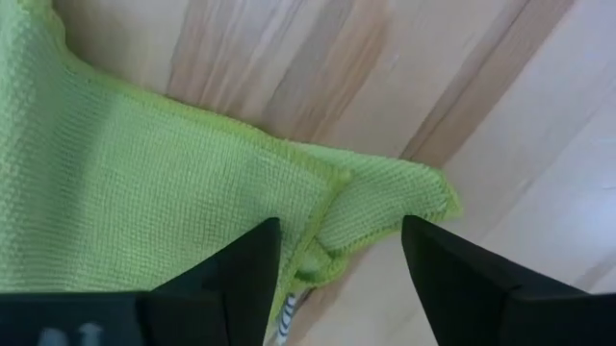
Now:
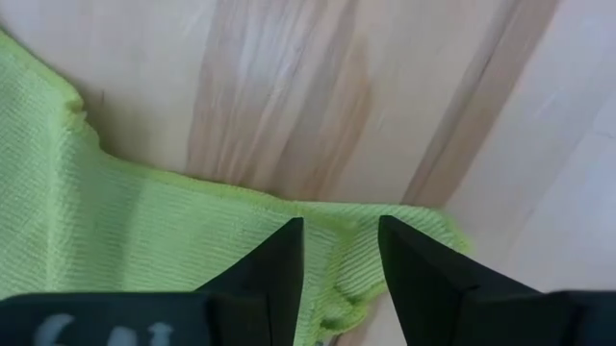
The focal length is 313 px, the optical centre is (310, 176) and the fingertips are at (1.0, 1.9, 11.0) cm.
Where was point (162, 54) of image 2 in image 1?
out of view
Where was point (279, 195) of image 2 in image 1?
[269, 130]
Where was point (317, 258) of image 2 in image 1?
[300, 205]
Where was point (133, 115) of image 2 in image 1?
[110, 16]
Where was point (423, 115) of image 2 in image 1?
[439, 64]
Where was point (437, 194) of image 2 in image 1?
[438, 152]
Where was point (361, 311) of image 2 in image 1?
[340, 265]
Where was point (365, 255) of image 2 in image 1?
[353, 207]
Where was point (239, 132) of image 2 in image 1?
[233, 52]
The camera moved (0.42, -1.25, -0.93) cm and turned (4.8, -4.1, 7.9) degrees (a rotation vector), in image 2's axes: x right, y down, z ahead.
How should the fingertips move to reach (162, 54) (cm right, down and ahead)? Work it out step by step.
Same point in image 1: out of view, so can't triangulate
Depth by eye ≈ 11.5 cm
Right of the camera = (x − centre x) × depth ÷ focal length = (162 − 310) × 11.5 ÷ 313 = -5.4 cm
Down from the camera = (y − centre y) × depth ÷ focal length = (54 − 176) × 11.5 ÷ 313 = -4.5 cm
From the fingertips = (right, down, depth) − fingertips = (-5.4, -4.5, 11.5) − (1.0, 1.9, 11.0) = (-6.4, -6.4, 0.5) cm
Between the fingers? no
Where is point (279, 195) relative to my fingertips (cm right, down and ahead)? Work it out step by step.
Same point in image 1: (269, 130)
Lens distortion: small
Corrected for the turn = (269, 130) rotated by (-4.8, 4.1, -7.9) degrees = (288, 161)
Shift in y = 161 − 195 = -34 px
Pixels from centre = 161 − 176 = -15 px
Depth = (focal length × move down − pixels from centre × move ahead) ÷ shift = (313 × (-1.25) − (-15) × (-0.93)) ÷ (-34) = (-391.25 − 13.95) ÷ (-34) = -405.2 ÷ (-34) = 11.9 cm
Right of the camera = (x − centre x) × depth ÷ focal length = (279 − 310) × 11.9 ÷ 313 = -1.2 cm
Down from the camera = (y − centre y) × depth ÷ focal length = (195 − 176) × 11.9 ÷ 313 = 0.7 cm
From the fingertips = (right, down, depth) − fingertips = (-1.2, 0.7, 11.9) − (1.0, 1.9, 11.0) = (-2.2, -1.2, 0.9) cm
Between the fingers? maybe
